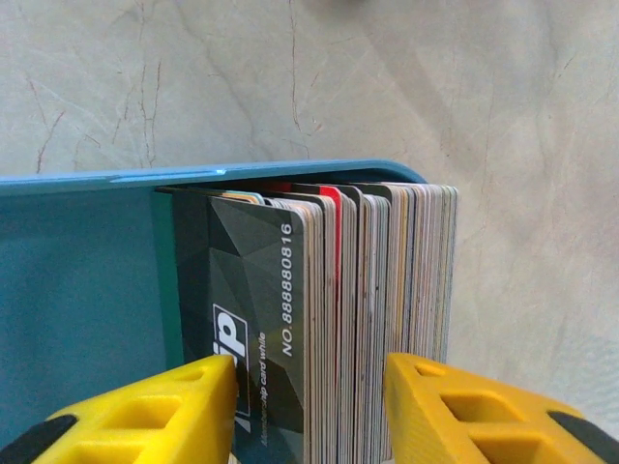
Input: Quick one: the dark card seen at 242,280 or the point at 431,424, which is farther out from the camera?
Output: The dark card seen at 242,280
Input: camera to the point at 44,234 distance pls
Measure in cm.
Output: Approximately 10.8 centimeters
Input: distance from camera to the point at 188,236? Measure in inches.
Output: Approximately 4.1 inches
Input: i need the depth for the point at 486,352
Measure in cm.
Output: Approximately 24.0 centimeters
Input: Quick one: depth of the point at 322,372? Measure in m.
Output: Approximately 0.085 meters
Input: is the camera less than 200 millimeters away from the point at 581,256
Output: No
